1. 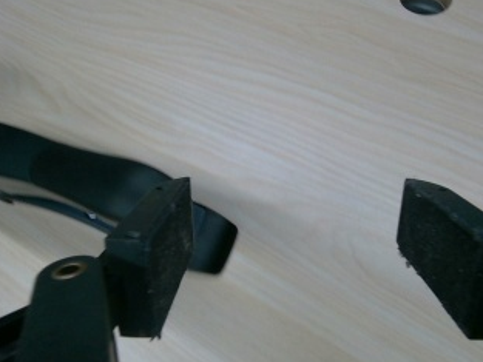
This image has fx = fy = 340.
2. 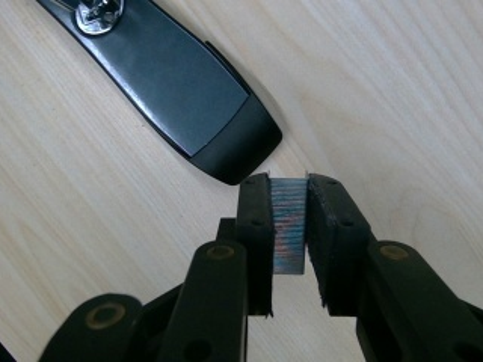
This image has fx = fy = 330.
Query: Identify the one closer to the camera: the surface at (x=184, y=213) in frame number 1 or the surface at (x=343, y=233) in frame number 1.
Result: the surface at (x=184, y=213) in frame number 1
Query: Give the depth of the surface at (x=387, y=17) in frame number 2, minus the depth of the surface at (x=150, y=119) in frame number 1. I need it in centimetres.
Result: -15.0 centimetres
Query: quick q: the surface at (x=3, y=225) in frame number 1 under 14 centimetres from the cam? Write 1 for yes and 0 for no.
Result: 0
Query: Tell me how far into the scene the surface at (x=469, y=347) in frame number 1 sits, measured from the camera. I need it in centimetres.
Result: 19.8 centimetres
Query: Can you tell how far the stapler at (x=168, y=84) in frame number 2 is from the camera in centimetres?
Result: 16.4 centimetres
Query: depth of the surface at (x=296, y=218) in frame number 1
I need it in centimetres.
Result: 25.0 centimetres
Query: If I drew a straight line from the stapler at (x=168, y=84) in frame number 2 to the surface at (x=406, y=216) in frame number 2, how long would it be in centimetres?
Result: 14.2 centimetres
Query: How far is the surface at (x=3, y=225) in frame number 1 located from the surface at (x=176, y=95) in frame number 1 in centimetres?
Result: 18.1 centimetres
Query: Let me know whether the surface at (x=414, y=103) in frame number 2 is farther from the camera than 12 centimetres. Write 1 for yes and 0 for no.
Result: 1
